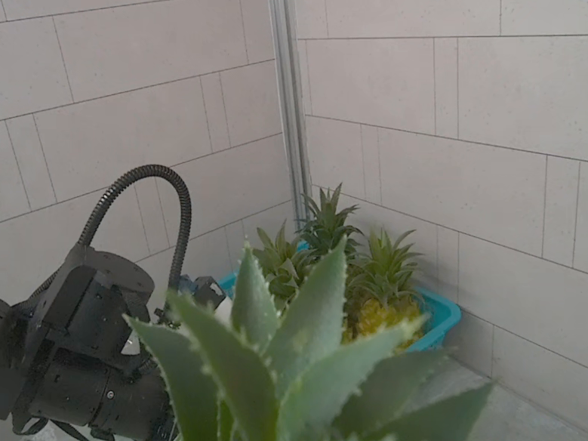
I want to know how far point column 584, row 139 is from the camera. Use centimeters. Roughly is fine. Number only.
Answer:
56
I want to know how far point column 268, row 405 is from the camera. Use centimeters. Roughly is fine. Number only.
Answer:
9
I want to know how far point column 163, row 126 is from the camera. Use centimeters. Roughly is fine. Number only.
Answer:
82
I want to know how far point column 273, row 213 is from the camera. Use centimeters. Roughly is fine. Number only.
Answer:
99
I want to know how far point column 469, row 176 is from the camera. Use centimeters. Roughly is fine. Number only.
Answer:
69
I want to know how far point column 329, row 55 is from the camera. Use centimeters. Roughly is fine. Number only.
Answer:
81
Give the depth of point column 11, row 166 relative to the camera. Use centimeters. Roughly is fine. Number only.
Answer:
70
